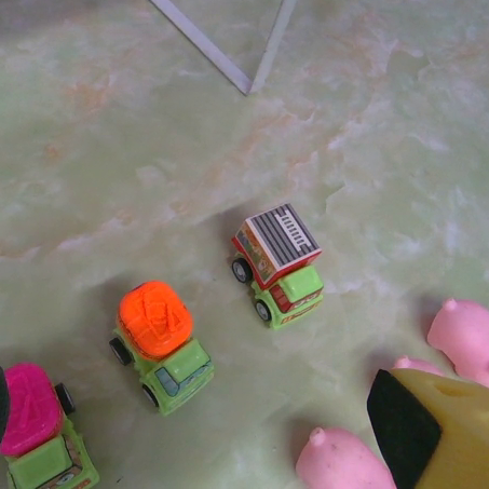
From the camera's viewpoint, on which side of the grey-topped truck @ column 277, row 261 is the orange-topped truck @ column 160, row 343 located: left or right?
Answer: Left.
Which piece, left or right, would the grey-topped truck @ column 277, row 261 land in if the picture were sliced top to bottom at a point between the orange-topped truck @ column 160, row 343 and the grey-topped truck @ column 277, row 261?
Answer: Right.
